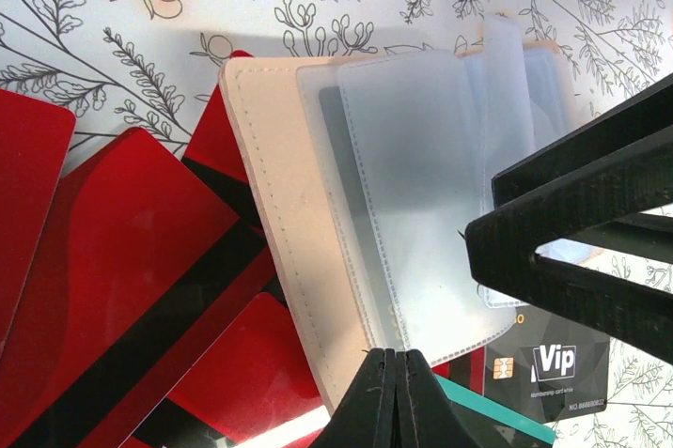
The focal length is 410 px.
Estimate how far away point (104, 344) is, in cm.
9.9
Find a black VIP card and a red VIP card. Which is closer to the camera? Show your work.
Black VIP card: at (546, 371), depth ≈ 18.3 cm
Red VIP card: at (148, 249), depth ≈ 10.5 cm
Comparison: 10.5 < 18.3
Closer to the camera: red VIP card
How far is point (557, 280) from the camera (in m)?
0.087
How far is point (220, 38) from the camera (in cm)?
11.8
